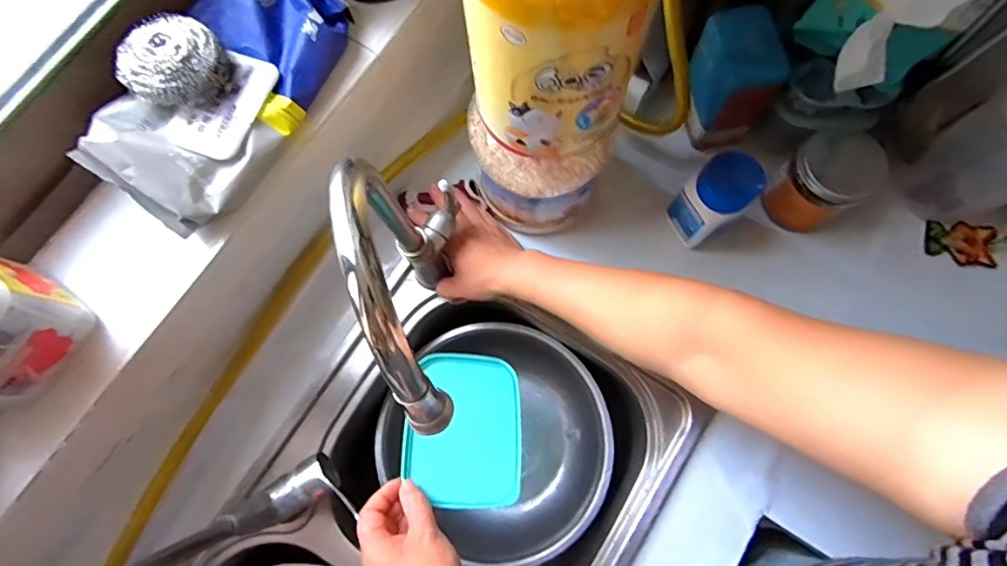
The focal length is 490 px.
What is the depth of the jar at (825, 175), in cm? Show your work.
Endpoints: (764, 212), (879, 143)
Physical size ≈ 14.6 cm
Size in pixels = √((879 − 764)² + (212 − 143)²) = 134 px
Depth = focal length × physical size / size in pixels = 490 × 14.6 / 134 = 53.4 cm
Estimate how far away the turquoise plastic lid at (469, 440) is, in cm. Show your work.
Endpoints: (460, 352), (460, 510)
Physical size ≈ 15.6 cm
Size in pixels = 510 − 352 = 158 px
Depth = focal length × physical size / size in pixels = 490 × 15.6 / 158 = 48.4 cm
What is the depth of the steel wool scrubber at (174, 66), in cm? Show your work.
Endpoints: (113, 66), (234, 66)
Physical size ≈ 9.9 cm
Size in pixels = 234 − 113 = 121 px
Depth = focal length × physical size / size in pixels = 490 × 9.9 / 121 = 40.1 cm
